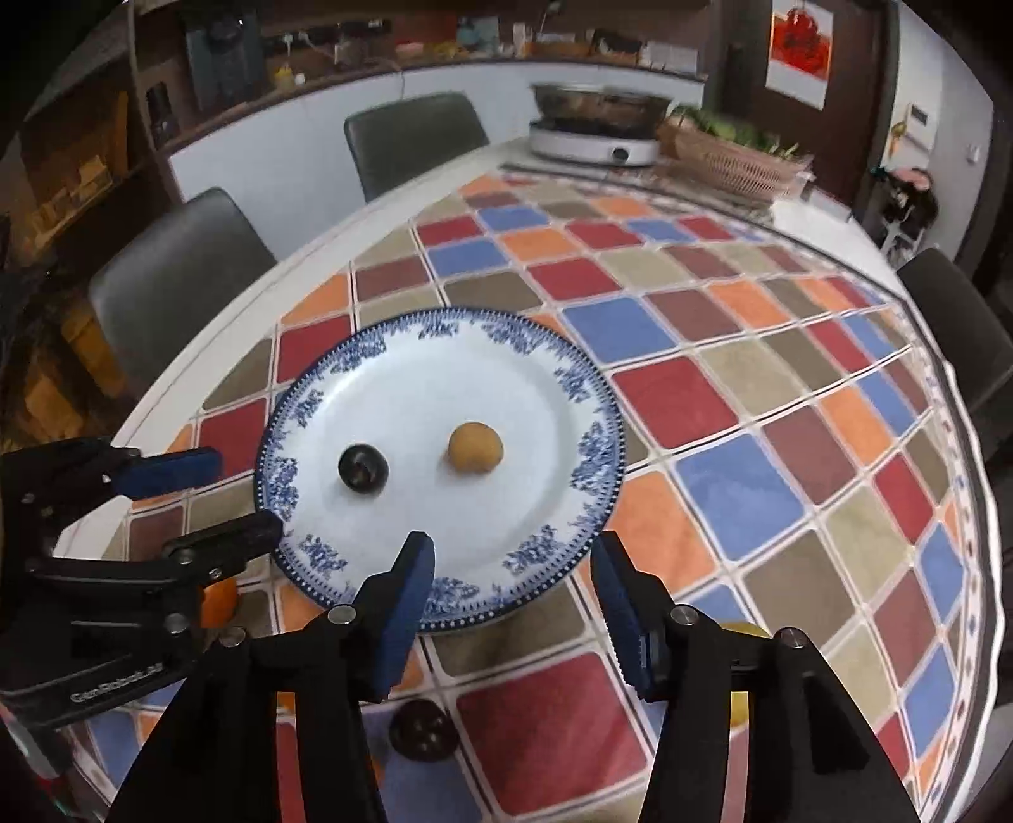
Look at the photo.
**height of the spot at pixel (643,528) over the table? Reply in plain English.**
It's 0.0 cm up.

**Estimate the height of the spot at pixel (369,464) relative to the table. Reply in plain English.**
Its height is 1.9 cm.

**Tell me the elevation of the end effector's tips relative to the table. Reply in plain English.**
I'd estimate 5.7 cm.

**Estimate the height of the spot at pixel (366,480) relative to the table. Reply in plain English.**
Its height is 1.6 cm.

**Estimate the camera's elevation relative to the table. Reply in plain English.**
The camera is at 18.4 cm.

